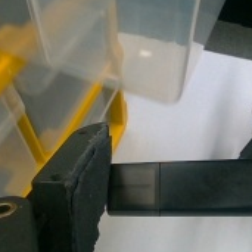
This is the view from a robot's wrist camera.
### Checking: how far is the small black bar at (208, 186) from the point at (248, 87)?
40.7 centimetres

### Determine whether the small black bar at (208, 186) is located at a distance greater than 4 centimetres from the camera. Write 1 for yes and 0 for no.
1

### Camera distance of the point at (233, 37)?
131.7 centimetres

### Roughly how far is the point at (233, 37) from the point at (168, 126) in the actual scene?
105.6 centimetres

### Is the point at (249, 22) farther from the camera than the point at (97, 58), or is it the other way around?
the point at (249, 22)

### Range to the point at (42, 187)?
6.7 centimetres

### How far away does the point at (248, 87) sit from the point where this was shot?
45.4 centimetres

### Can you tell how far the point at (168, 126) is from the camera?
41.8 centimetres

